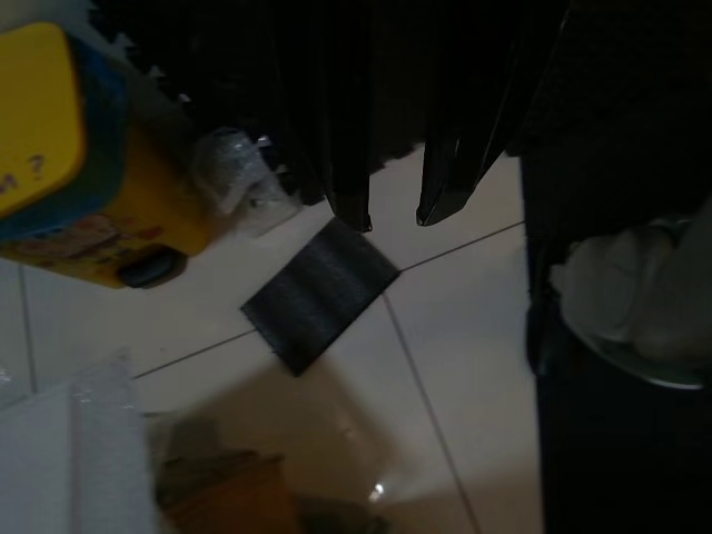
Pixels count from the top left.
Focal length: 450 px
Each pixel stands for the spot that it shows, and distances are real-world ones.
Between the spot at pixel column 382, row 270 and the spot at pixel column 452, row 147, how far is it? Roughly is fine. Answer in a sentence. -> Measured point to point, the spot at pixel column 452, row 147 and the spot at pixel column 382, row 270 are 0.64 meters apart.
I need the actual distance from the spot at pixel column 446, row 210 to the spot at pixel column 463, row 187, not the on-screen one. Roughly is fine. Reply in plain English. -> Straight-line distance, the spot at pixel column 446, row 210 to the spot at pixel column 463, row 187: 0.01 meters.
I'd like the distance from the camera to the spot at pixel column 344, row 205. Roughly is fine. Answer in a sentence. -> Judging by eye, the spot at pixel column 344, row 205 is 0.09 meters from the camera.
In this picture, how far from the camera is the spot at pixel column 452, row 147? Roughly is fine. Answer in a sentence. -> The distance from the camera to the spot at pixel column 452, row 147 is 0.08 meters.
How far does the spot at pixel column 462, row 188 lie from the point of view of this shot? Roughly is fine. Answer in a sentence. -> The camera sees the spot at pixel column 462, row 188 at a depth of 0.09 meters.
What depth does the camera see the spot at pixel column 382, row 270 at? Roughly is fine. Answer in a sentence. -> The depth of the spot at pixel column 382, row 270 is 0.72 meters.
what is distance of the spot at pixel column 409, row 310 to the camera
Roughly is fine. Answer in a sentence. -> From where the picture was taken, the spot at pixel column 409, row 310 is about 0.70 meters away.
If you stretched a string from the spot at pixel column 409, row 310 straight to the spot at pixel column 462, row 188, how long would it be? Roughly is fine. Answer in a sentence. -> The real-world distance between the spot at pixel column 409, row 310 and the spot at pixel column 462, row 188 is approximately 0.62 meters.
